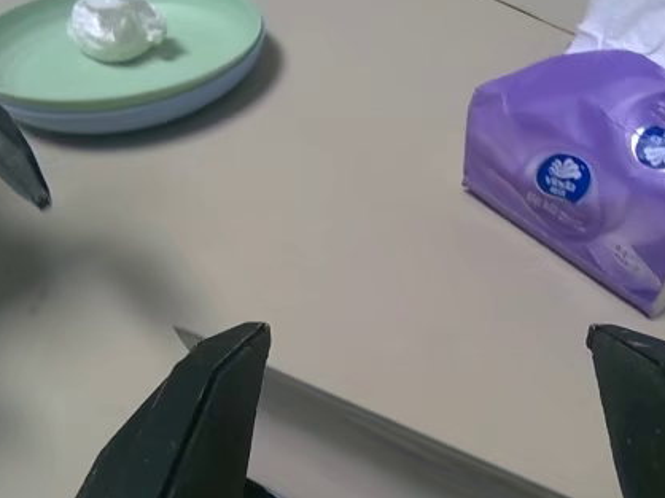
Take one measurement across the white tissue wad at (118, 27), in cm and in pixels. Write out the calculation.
True size ≈ 6.7 cm
Edges: (67, 31), (166, 24)
Apparent size = sqrt((166 - 67)^2 + (31 - 24)^2) = 99 px
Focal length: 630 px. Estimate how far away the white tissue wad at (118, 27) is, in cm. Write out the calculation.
Distance from the camera = focal length * true size / apparent size = 630 * 6.7 / 99 = 42.6 cm
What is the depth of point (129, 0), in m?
0.40
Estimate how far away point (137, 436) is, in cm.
8.7
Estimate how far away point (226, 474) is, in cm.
9.9
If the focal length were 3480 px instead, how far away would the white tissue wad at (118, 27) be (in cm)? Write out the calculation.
Distance from the camera = focal length * true size / apparent size = 3480 * 6.7 / 99 = 235.5 cm
